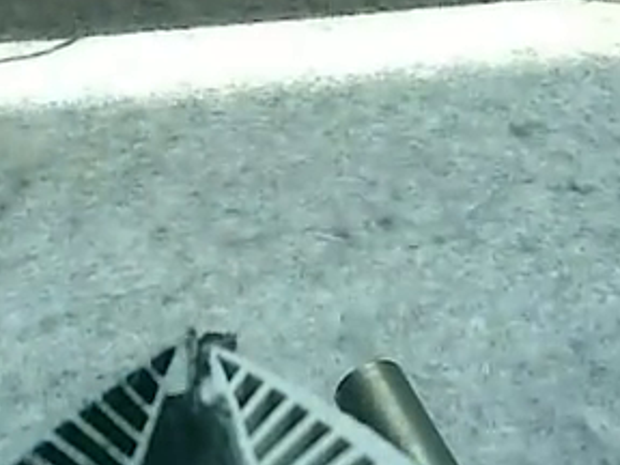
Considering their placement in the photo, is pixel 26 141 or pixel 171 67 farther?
pixel 171 67

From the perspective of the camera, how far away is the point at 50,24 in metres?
0.370

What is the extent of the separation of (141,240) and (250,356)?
0.056m

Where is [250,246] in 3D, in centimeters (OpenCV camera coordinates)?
(-1.7, 0.4, 28.3)

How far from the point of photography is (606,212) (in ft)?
0.956

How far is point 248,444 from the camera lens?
10.8 centimetres

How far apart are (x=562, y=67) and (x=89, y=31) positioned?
17.6 cm

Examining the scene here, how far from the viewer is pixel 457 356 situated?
25.4cm

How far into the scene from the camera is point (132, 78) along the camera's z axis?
345 mm

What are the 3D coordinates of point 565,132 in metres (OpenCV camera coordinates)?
(0.082, -0.032, 0.318)

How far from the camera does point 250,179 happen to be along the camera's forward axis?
30.4cm

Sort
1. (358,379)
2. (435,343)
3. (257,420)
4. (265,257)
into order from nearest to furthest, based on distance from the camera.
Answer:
(257,420) < (358,379) < (435,343) < (265,257)

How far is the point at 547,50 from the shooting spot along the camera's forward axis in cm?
35.2

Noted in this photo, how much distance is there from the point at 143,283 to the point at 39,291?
29 millimetres

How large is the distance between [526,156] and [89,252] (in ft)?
0.457

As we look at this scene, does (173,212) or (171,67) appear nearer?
(173,212)

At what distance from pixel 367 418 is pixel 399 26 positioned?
0.185 m

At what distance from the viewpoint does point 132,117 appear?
328 mm

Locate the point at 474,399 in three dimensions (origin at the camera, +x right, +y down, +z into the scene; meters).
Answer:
(0.041, 0.041, 0.245)

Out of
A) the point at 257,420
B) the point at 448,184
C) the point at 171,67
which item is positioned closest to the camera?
the point at 257,420

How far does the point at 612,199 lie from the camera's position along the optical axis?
295 millimetres

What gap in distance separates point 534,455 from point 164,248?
0.384 ft

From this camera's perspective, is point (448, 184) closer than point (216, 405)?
No
